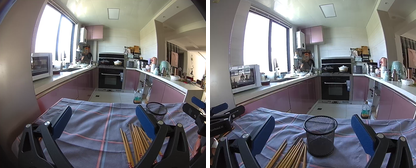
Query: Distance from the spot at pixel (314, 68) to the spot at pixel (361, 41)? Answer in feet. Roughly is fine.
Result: 6 feet.
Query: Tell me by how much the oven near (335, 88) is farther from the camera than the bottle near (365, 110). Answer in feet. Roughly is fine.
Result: 3 feet.
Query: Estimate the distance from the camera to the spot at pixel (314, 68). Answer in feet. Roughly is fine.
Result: 9 feet.
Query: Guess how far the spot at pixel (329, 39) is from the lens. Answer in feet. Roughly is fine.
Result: 9 feet.
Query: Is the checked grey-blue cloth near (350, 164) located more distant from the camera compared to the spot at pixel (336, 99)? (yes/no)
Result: No.
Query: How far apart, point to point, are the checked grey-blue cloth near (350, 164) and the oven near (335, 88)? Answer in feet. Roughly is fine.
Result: 8 feet.
